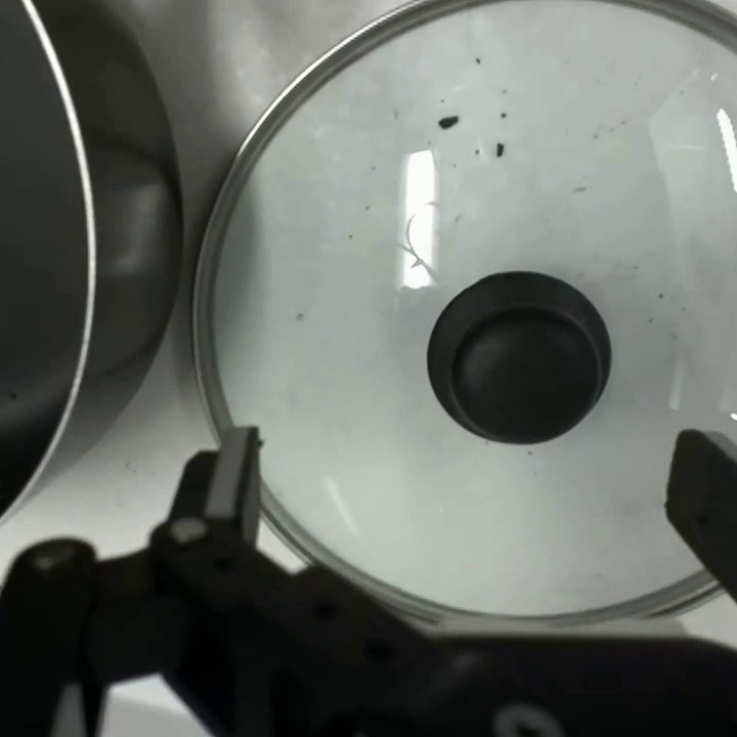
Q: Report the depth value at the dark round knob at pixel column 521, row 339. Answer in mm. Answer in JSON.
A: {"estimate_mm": 250}
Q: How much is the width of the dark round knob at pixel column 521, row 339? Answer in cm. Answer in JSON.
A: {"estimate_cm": 6.2}
